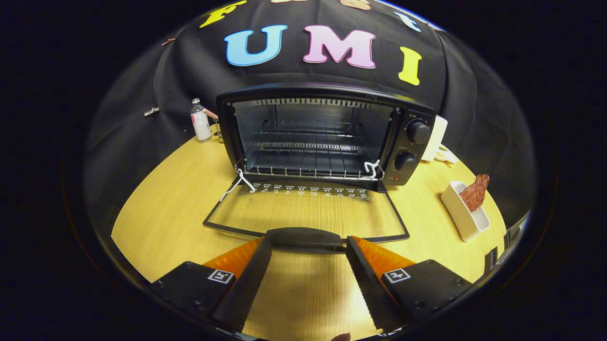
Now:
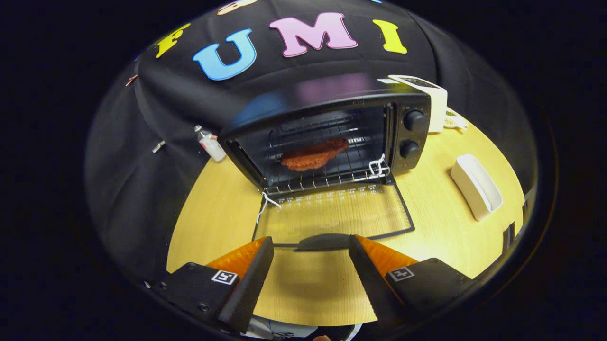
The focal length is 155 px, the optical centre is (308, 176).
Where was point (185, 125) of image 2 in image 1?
[184, 100]
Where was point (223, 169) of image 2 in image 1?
[202, 148]
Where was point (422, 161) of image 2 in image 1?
[411, 181]
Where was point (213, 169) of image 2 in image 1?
[191, 147]
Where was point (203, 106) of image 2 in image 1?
[208, 86]
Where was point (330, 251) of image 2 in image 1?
[300, 254]
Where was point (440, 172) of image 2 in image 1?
[429, 194]
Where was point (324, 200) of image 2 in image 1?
[306, 193]
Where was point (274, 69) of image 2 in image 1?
[288, 70]
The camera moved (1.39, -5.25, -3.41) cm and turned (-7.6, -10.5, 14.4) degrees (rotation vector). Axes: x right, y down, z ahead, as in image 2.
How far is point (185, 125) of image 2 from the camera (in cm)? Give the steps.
Match in image 1: (184, 100)
Lens distortion: too large to triangulate
Depth by eye ≈ 63.7 cm
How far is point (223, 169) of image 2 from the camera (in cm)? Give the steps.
Match in image 1: (202, 148)
Lens distortion: too large to triangulate
Depth by eye ≈ 50.8 cm
